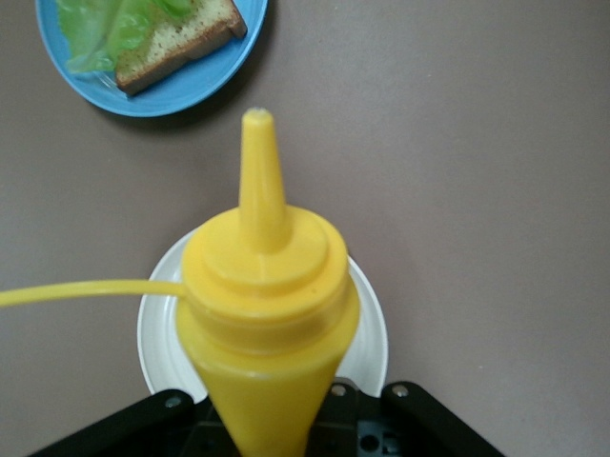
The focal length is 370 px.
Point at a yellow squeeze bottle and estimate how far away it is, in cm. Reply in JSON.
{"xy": [268, 313], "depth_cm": 7.4}
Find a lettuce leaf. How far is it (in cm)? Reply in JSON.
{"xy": [100, 29], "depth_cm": 28.7}
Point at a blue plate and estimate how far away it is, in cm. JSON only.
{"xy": [200, 78], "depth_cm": 29.8}
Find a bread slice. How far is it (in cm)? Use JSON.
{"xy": [176, 42], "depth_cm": 28.9}
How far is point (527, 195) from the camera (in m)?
0.271
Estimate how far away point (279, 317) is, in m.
0.074
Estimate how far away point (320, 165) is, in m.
0.296
